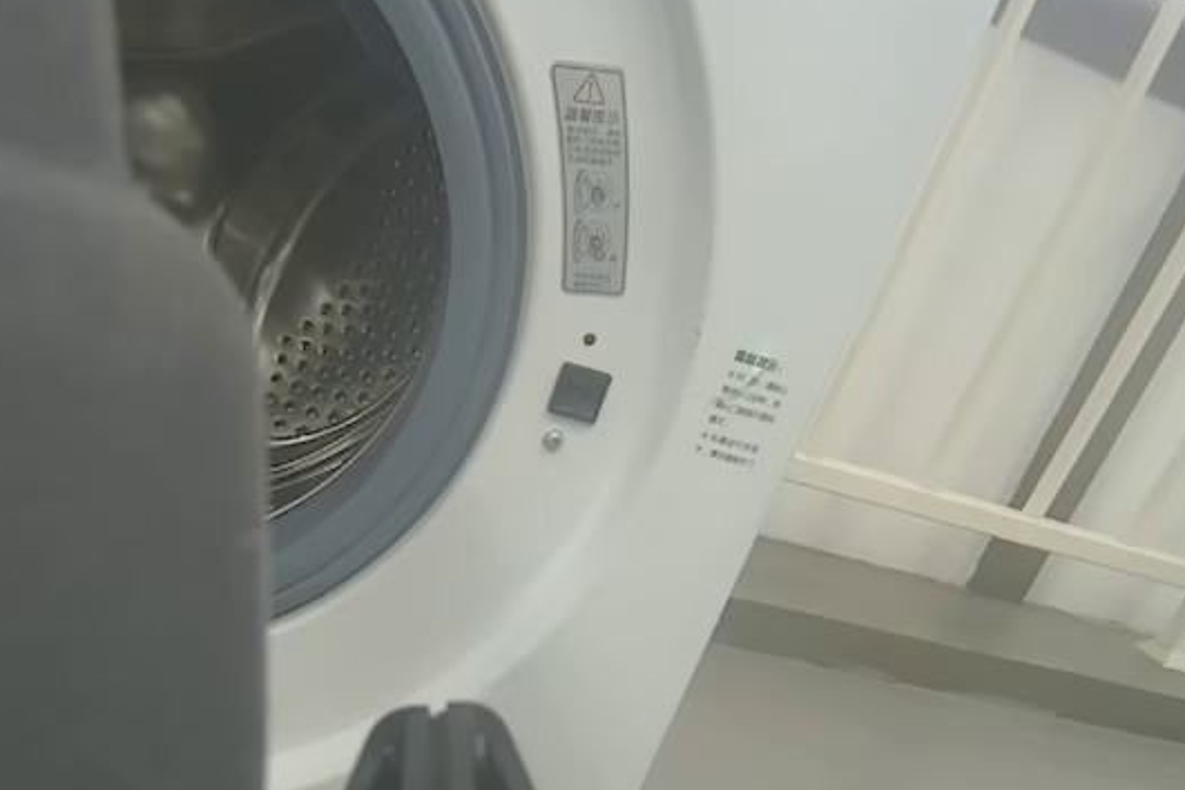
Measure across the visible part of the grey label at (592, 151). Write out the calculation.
True size ≈ 8.1 cm
Edges: (587, 66), (601, 295)
Size in the image = √((601 − 587)² + (295 − 66)²) = 229 px
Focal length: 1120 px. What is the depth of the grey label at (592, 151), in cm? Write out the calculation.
Distance from the camera = focal length × true size ÷ size in the image = 1120 × 8.1 ÷ 229 = 39.6 cm
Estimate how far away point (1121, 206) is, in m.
1.298
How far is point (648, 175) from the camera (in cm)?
40.5
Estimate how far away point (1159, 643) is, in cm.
150.3
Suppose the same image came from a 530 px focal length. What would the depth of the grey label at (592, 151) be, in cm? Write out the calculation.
Distance from the camera = focal length × true size ÷ size in the image = 530 × 8.1 ÷ 229 = 18.7 cm
